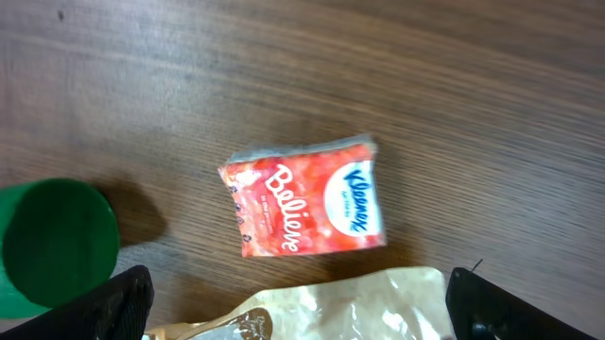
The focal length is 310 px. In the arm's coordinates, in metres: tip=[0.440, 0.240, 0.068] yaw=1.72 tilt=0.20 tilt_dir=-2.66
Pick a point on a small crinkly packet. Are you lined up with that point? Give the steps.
Small crinkly packet: pixel (301, 187)
Going straight down, the gripper lands at: (306, 223)
Offset right in the image ≈ -0.003 m
Offset up in the image ≈ 0.017 m
Image right, in the arm's axes = (cos(yaw), sin(yaw)) = (cos(1.72), sin(1.72)) = (-0.149, 0.989)
Image up, in the arm's axes = (-sin(yaw), cos(yaw)) = (-0.989, -0.149)
Move = offset right × image right + offset up × image up = -0.003 × (-0.149, 0.989) + 0.017 × (-0.989, -0.149) = (-0.016, -0.005) m
New position = tip + move = (0.440, 0.240) + (-0.016, -0.005) = (0.424, 0.235) m
Length of the move = √((-0.016)² + (-0.005)²) = 0.017 m
Lined up (within 0.02 m)? 0.017 < 0.02, so yes
